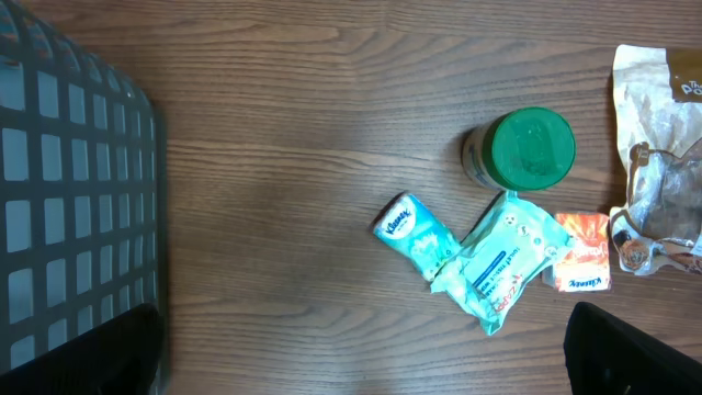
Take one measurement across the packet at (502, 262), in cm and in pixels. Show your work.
True size ≈ 12.1 cm
Opposite edges: (463, 309), (545, 212)
Size in the image = √((545 − 463)² + (309 − 212)²) = 127 px
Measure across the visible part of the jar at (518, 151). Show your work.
True size ≈ 6.1 cm
Opposite edges: (518, 110), (518, 190)
Size in the image = 190 − 110 = 80 px
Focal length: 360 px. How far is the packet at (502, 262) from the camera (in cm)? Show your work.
Distance = focal length × true size / size in the image = 360 × 12.1 / 127 = 34.3 cm
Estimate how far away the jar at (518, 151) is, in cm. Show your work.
Distance = focal length × true size / size in the image = 360 × 6.1 / 80 = 27.4 cm
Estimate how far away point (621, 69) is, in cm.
34.5
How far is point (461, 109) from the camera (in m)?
0.355
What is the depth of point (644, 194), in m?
0.340
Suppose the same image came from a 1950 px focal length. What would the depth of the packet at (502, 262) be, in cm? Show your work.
Distance = focal length × true size / size in the image = 1950 × 12.1 / 127 = 185.8 cm
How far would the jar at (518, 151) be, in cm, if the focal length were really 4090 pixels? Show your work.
Distance = focal length × true size / size in the image = 4090 × 6.1 / 80 = 311.9 cm
